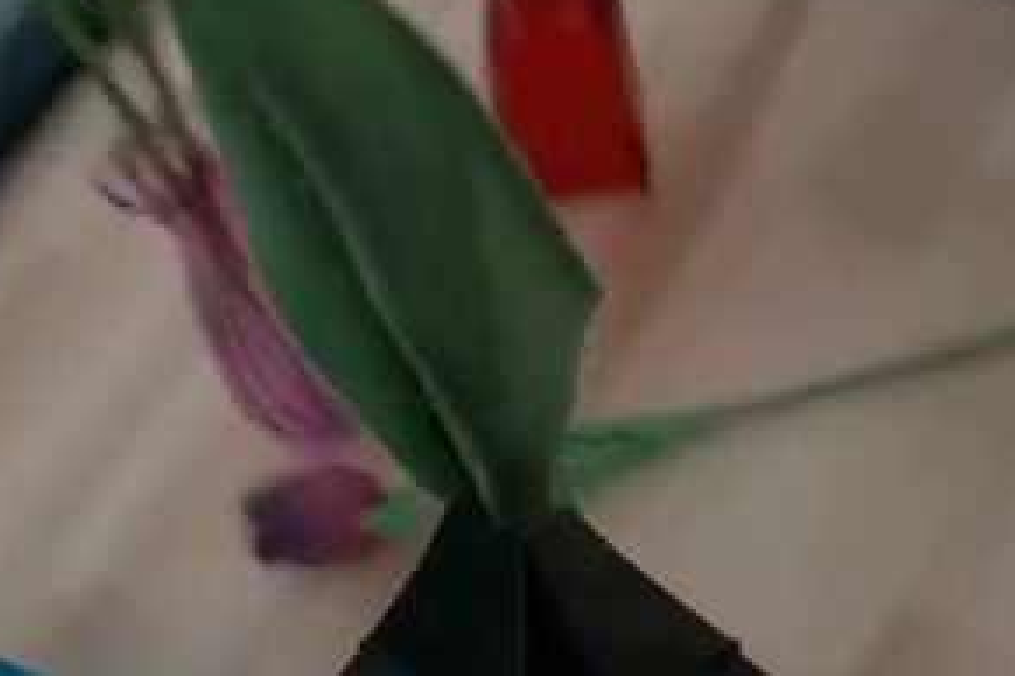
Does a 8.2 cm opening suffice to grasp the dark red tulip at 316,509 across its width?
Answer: yep
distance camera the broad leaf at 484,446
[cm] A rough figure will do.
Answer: 10 cm
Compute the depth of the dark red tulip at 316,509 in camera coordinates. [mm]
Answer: 369 mm
